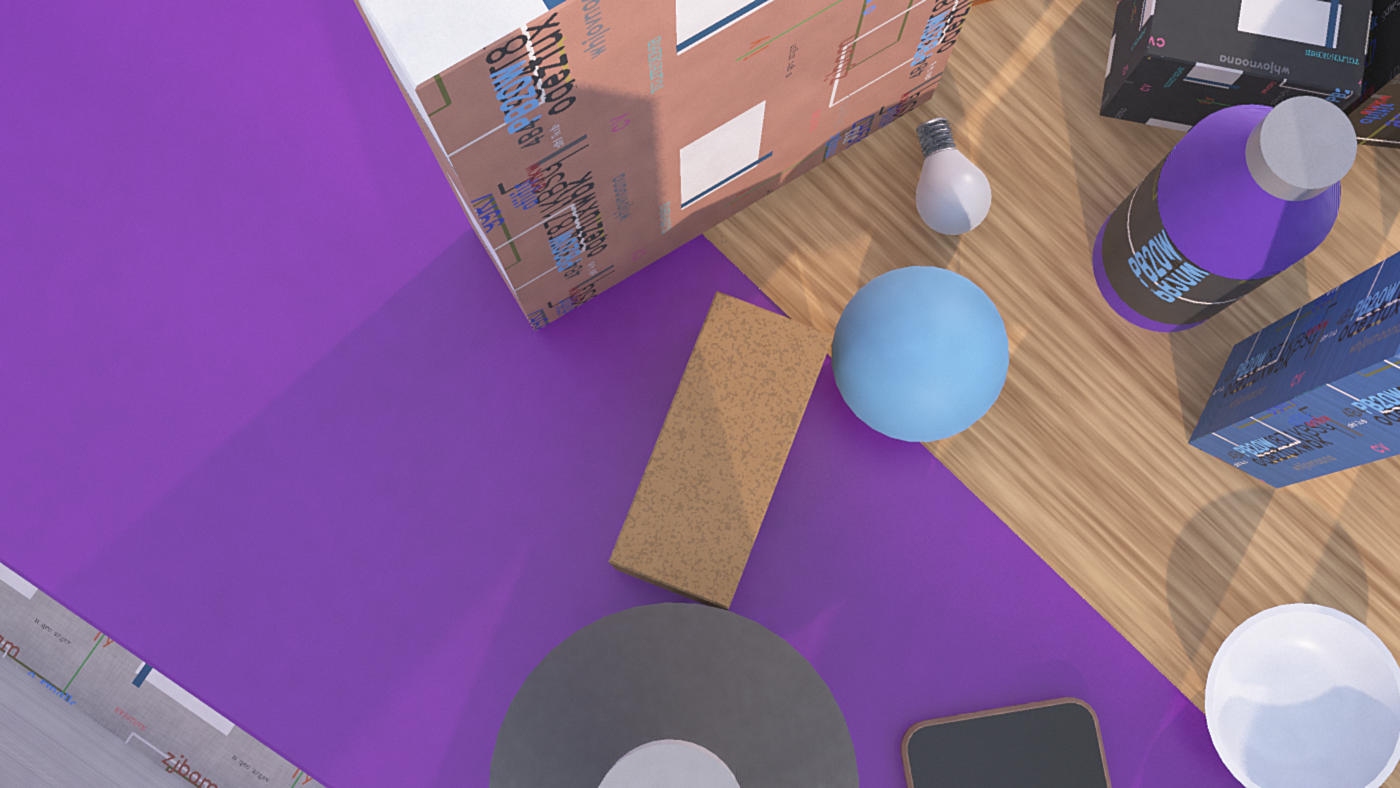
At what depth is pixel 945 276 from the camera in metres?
0.570

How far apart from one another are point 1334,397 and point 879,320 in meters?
0.156

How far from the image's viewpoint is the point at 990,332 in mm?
562

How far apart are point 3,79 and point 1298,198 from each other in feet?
1.656

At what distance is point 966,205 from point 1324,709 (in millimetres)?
238

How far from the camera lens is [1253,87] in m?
0.581

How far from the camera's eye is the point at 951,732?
58.8cm

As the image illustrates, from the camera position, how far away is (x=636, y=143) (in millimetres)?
477

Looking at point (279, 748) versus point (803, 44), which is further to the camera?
point (279, 748)

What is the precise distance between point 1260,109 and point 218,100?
40.5 cm

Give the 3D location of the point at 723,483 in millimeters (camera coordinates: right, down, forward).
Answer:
(8, 32, 557)

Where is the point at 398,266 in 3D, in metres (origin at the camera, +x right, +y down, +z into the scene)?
(-0.122, -0.052, 0.626)

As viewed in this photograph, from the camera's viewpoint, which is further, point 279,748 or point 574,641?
point 279,748

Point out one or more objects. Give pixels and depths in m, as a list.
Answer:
- box (720, 451): 0.559 m
- bulb (949, 183): 0.601 m

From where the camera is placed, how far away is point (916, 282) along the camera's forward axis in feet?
1.853

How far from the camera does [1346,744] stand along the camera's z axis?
1.931 feet

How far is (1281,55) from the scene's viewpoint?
57.2cm

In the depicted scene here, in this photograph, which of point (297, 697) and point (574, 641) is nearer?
point (574, 641)
